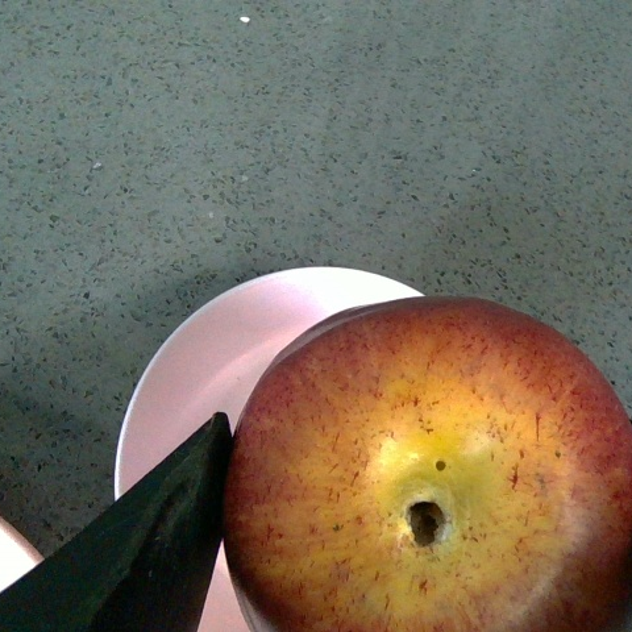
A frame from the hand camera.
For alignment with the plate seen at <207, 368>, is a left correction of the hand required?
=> Yes.
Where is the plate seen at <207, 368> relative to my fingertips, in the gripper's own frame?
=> Left 0.061 m; down 0.025 m; forward 0.059 m.
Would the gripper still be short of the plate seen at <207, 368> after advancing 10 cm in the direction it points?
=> No.
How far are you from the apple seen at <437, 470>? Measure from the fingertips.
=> Roughly 0.028 m.
